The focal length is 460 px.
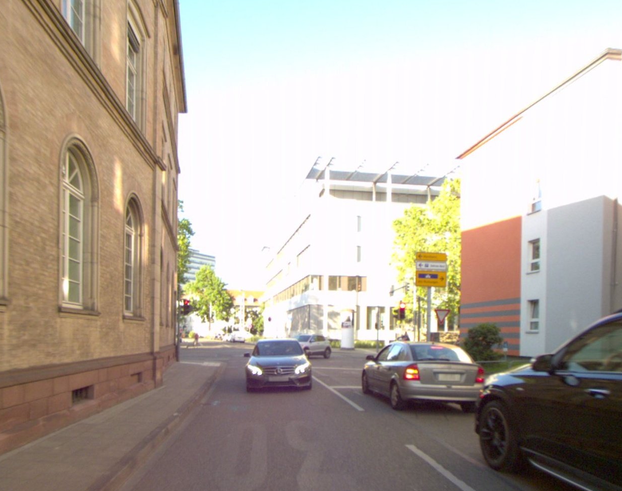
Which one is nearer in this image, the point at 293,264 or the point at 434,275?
the point at 434,275

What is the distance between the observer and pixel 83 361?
723 centimetres

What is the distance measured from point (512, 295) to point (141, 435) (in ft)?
69.4

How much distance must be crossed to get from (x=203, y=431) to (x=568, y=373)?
5841 millimetres

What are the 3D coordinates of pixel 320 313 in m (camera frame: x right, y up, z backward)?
(0.90, -8.61, -56.93)

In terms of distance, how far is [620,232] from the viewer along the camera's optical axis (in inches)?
743

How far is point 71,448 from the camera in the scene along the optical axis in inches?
220

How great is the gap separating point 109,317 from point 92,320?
972 millimetres

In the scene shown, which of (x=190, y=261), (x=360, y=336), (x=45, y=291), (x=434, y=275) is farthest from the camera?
(x=360, y=336)

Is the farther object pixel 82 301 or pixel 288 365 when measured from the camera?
pixel 288 365

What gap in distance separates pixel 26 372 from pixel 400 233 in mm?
49185

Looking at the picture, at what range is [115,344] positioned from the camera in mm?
8764

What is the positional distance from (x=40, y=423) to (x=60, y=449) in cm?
47

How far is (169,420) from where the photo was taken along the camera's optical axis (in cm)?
782

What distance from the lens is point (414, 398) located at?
326 inches

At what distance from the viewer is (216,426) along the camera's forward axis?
804 centimetres

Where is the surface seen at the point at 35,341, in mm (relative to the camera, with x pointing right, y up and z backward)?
(-3778, -1277, -5812)

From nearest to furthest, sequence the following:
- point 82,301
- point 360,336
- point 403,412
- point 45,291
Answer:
point 45,291 → point 82,301 → point 403,412 → point 360,336

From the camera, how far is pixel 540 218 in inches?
883

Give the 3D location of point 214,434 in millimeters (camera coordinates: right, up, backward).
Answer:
(-1684, -3230, -7303)

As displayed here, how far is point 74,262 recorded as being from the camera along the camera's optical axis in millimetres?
7870

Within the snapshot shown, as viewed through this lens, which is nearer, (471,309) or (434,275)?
(434,275)

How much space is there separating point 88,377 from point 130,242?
433 cm
